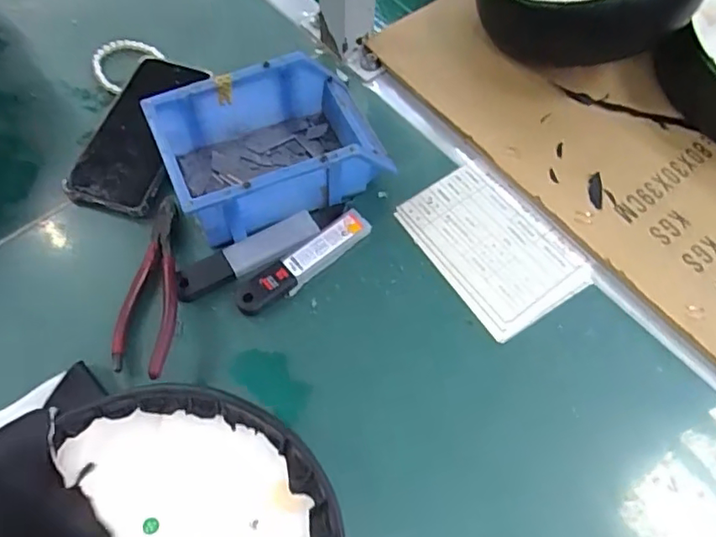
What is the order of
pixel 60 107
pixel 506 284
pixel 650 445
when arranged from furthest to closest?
pixel 60 107, pixel 506 284, pixel 650 445

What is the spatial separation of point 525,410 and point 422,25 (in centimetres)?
39.4

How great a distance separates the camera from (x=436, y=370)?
0.459 meters

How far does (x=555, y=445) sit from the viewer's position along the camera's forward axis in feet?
1.424

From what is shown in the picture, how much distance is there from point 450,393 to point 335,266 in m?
0.140

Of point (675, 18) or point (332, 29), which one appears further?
point (332, 29)

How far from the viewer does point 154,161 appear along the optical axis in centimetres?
52.4

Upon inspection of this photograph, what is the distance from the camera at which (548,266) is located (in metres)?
0.497

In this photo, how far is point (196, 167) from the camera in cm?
53.0

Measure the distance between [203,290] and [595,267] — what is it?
0.331 meters

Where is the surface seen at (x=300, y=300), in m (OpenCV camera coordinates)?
(-0.047, 0.026, 0.476)

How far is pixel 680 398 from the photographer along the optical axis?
0.443 metres

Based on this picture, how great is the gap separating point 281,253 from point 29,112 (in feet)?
0.996

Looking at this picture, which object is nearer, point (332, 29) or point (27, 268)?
point (27, 268)

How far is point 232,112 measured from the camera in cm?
51.8

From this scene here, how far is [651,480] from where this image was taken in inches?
16.39

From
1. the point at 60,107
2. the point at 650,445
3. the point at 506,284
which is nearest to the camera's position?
the point at 650,445

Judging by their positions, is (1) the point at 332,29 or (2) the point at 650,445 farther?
(1) the point at 332,29

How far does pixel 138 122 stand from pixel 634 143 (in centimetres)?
46.2

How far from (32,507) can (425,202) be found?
369mm

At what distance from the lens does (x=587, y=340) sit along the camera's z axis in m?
0.470

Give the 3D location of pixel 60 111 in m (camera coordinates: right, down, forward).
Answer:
(-0.292, -0.154, 0.568)

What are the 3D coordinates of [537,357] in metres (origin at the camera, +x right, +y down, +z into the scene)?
(0.143, 0.071, 0.463)
